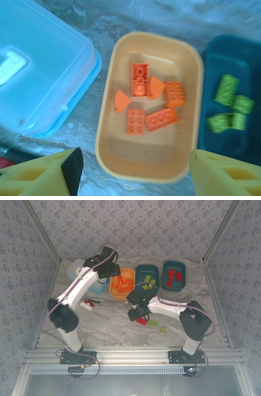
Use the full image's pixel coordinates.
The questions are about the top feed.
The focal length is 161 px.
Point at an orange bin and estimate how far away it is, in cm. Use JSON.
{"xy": [107, 135], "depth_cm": 30.6}
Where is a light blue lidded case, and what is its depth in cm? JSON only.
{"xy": [37, 85], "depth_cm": 18.3}
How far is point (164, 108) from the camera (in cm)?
33.0
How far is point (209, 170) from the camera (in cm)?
6.9
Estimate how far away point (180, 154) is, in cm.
27.8
